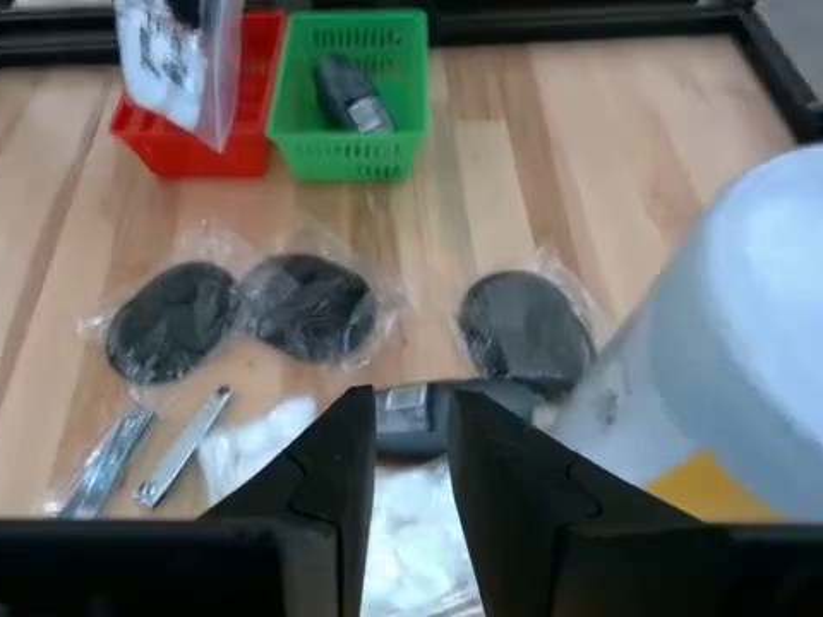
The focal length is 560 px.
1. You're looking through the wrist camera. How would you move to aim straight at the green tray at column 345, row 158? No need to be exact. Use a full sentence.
To aim the arm at the green tray at column 345, row 158, jog it 2 cm left and 2 cm up.
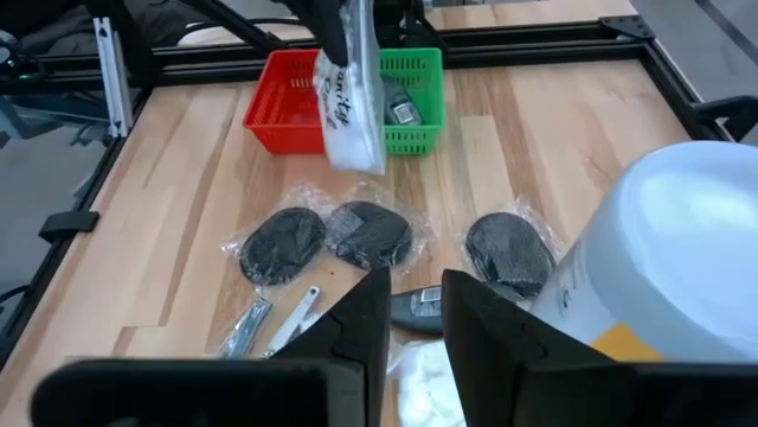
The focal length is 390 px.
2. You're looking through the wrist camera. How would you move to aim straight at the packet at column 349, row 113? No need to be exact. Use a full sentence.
To aim the arm at the packet at column 349, row 113, jog it 3 cm left and 3 cm up.
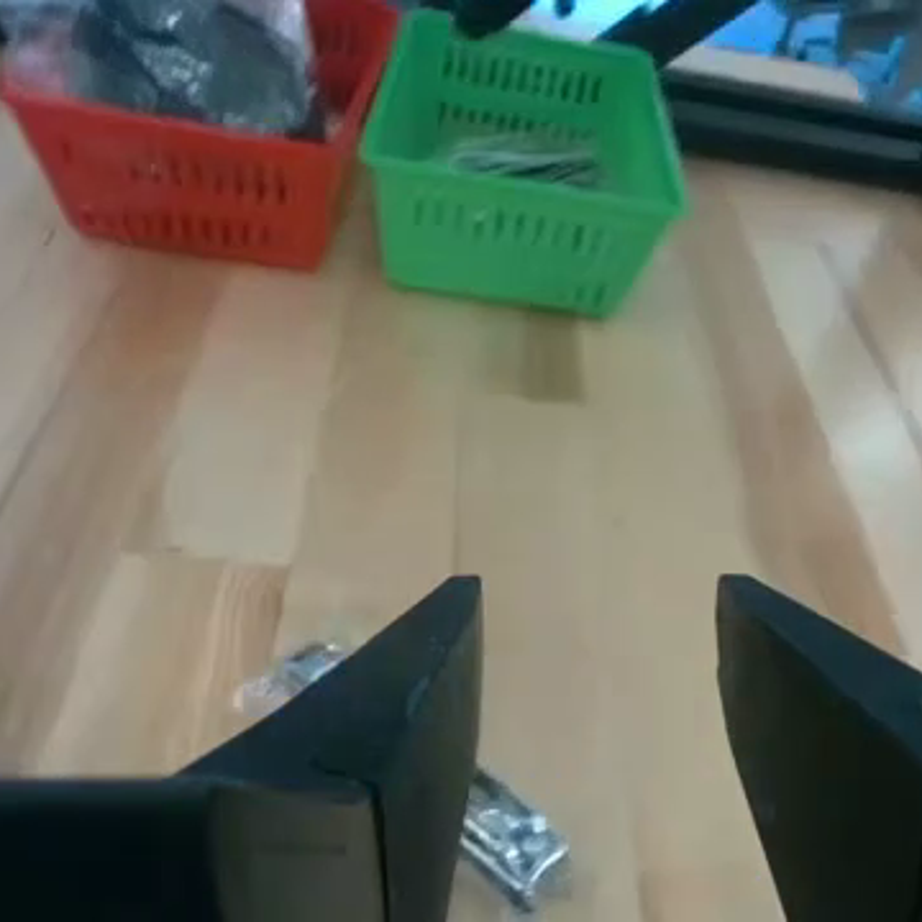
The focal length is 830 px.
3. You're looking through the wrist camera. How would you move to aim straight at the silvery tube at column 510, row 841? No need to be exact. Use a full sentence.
To aim the arm at the silvery tube at column 510, row 841, jog it 2 cm left and 8 cm down.
